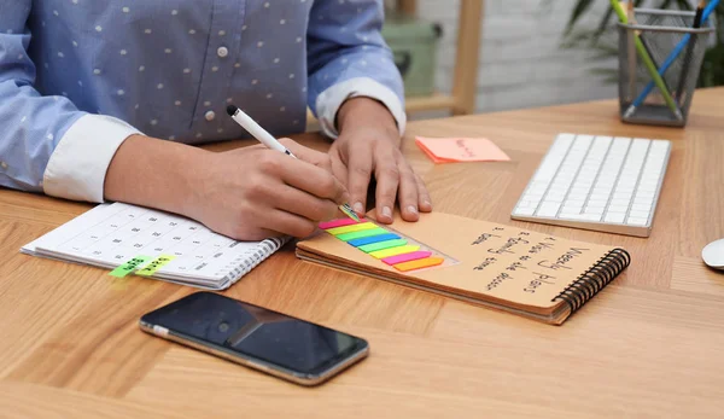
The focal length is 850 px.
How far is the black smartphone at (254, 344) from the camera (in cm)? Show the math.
Opposite edges: (157, 308), (347, 368)
True span across the line of sight ≈ 13.9 cm
Span in the image = √((347 − 157)² + (368 − 308)²) = 199 px
Depth = focal length × true span / span in the image = 850 × 13.9 / 199 = 59.4 cm
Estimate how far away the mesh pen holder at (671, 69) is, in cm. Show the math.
Opposite edges: (664, 9), (664, 125)
True span across the line of sight ≈ 17.1 cm
Span in the image = 125 − 9 = 116 px
Depth = focal length × true span / span in the image = 850 × 17.1 / 116 = 125.3 cm
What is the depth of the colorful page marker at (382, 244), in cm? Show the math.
Opposite edges: (320, 226), (445, 257)
True span across the line of sight ≈ 11.5 cm
Span in the image = √((445 − 320)² + (257 − 226)²) = 129 px
Depth = focal length × true span / span in the image = 850 × 11.5 / 129 = 75.8 cm
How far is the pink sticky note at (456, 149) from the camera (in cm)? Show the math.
Opposite edges: (415, 138), (510, 159)
True span across the line of sight ≈ 12.7 cm
Span in the image = √((510 − 415)² + (159 − 138)²) = 97 px
Depth = focal length × true span / span in the image = 850 × 12.7 / 97 = 111.3 cm
